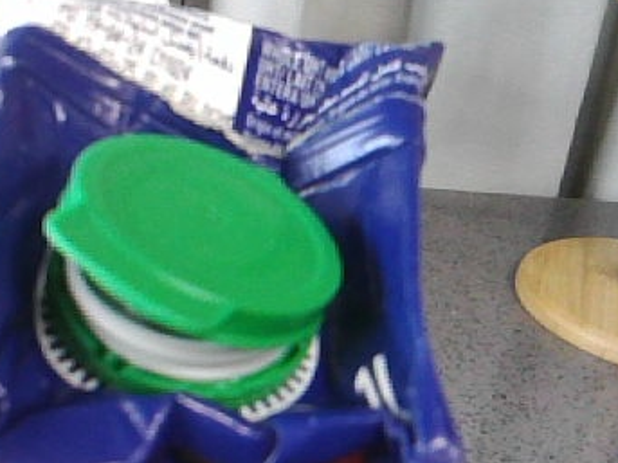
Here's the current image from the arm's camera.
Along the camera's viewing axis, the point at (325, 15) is 56.4 cm out.
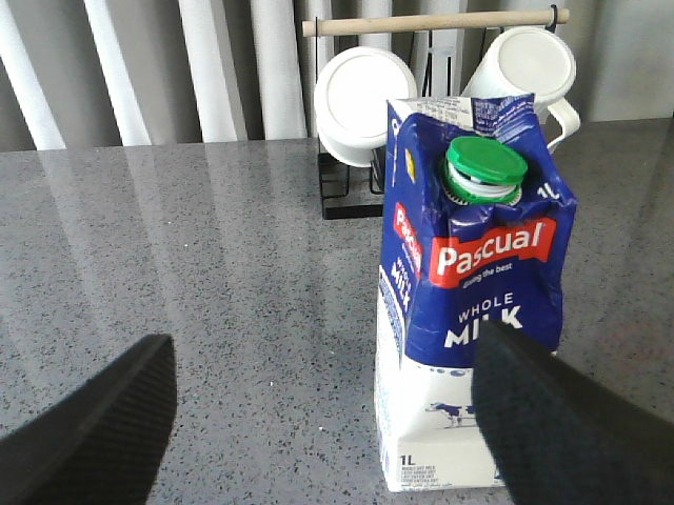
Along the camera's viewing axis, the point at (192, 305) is 42.0 cm out.
